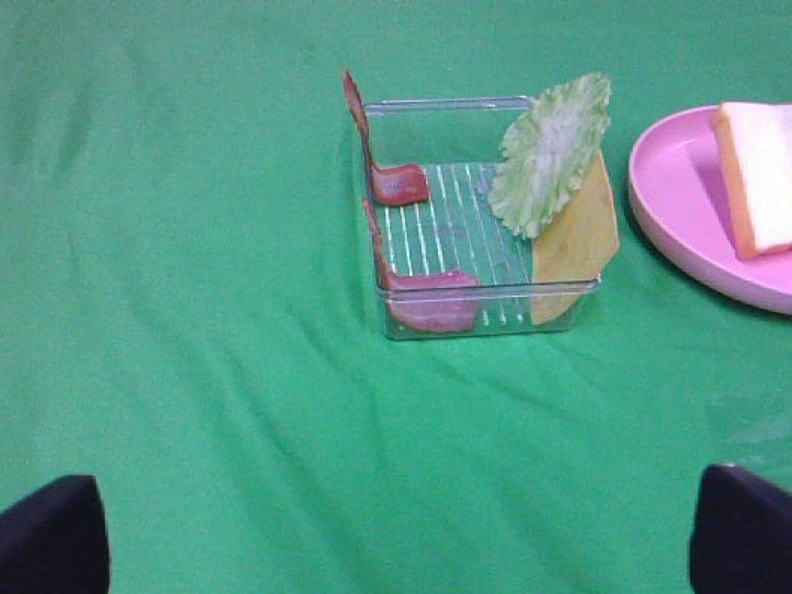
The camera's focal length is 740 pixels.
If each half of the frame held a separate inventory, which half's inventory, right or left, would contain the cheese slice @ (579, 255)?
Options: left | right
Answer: right
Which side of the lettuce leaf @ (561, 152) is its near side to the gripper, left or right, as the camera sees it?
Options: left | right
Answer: left
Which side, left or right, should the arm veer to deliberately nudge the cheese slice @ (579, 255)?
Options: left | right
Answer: right
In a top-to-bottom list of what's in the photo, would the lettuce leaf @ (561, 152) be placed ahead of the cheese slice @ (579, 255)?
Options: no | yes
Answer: yes
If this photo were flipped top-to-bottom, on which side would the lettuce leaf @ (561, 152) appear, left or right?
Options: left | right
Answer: right
